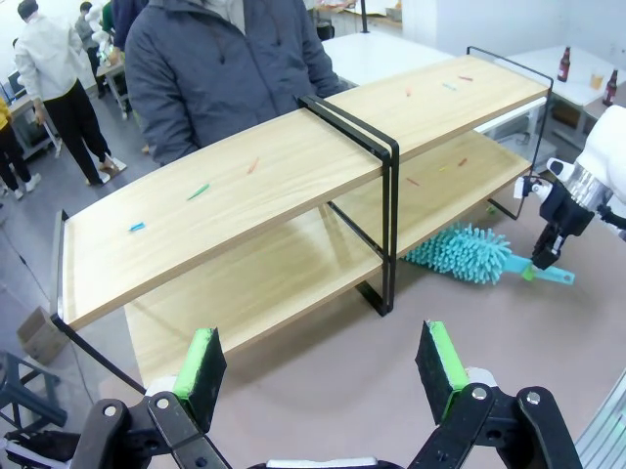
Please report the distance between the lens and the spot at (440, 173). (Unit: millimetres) Roughly 648 mm
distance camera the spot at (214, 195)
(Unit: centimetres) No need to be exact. Roughly 40 cm
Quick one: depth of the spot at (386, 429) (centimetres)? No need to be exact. Roughly 50 cm
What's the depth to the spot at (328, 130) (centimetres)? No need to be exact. Roughly 46 cm
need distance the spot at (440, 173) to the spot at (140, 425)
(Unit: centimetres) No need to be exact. Roughly 66 cm
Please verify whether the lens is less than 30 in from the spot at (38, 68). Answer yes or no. No
